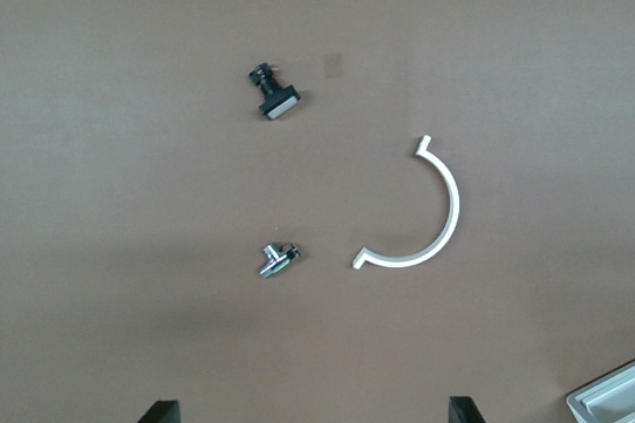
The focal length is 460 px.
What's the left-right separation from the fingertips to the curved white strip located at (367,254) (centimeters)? 3.8 centimeters to the right.
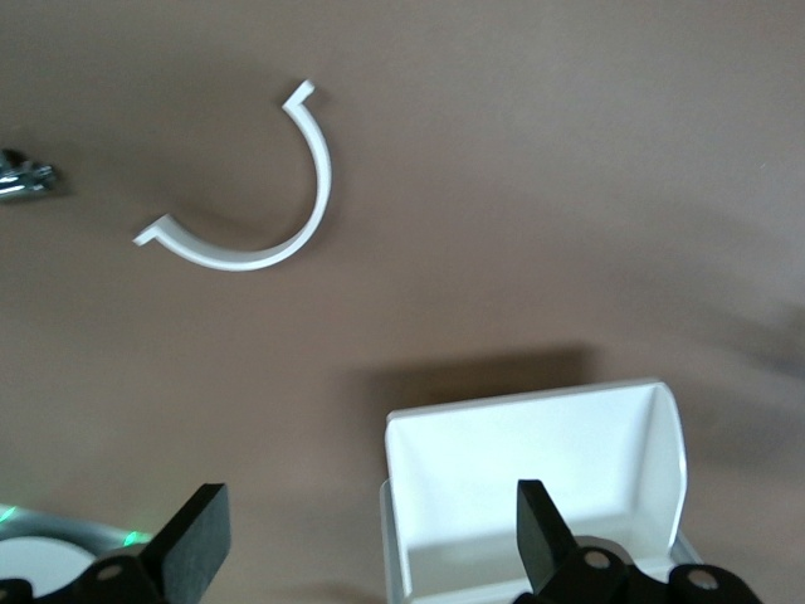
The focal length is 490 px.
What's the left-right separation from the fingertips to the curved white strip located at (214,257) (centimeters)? 15.7 centimeters to the left.
